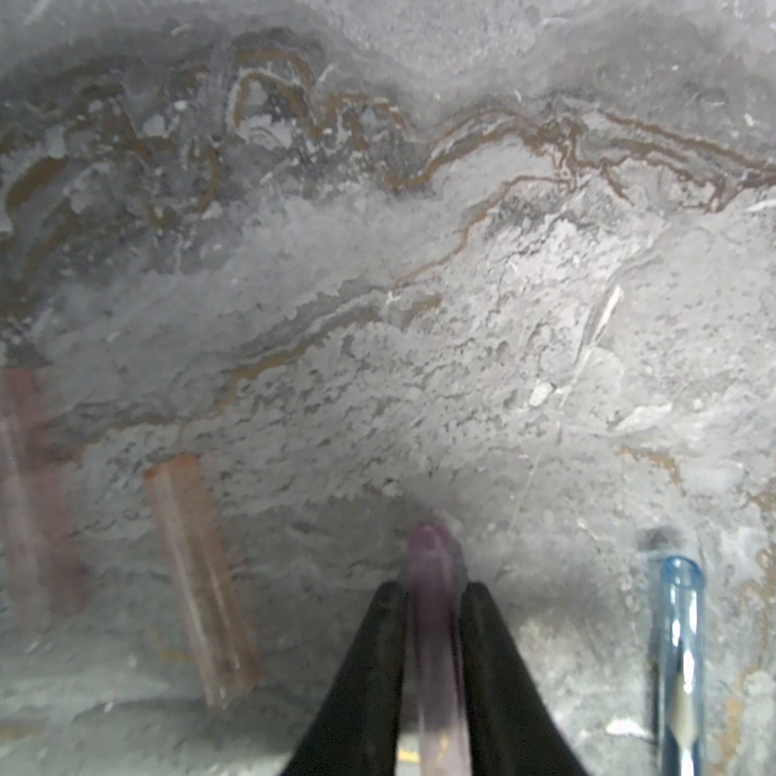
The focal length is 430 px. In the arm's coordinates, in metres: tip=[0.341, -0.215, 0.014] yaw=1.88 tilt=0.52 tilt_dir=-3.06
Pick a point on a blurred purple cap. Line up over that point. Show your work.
Blurred purple cap: at (430, 557)
Where the gripper would land: (435, 612)
Offset right in the image: about 0.000 m
Offset up in the image: about 0.012 m
Image right, in the arm's axes = (cos(yaw), sin(yaw)) = (cos(1.88), sin(1.88)) = (-0.304, 0.953)
Image up, in the arm's axes = (-sin(yaw), cos(yaw)) = (-0.953, -0.304)
Move = offset right * image right + offset up * image up = 0.000 * (-0.304, 0.953) + 0.012 * (-0.953, -0.304) = (-0.011, -0.004) m
Goal = tip + move = (0.341, -0.215) + (-0.011, -0.004) = (0.330, -0.219) m
Length of the move = sqrt((-0.011)^2 + (-0.004)^2) = 0.012 m
Lined up before the move (within 0.02 m)? 0.012 < 0.02, so yes
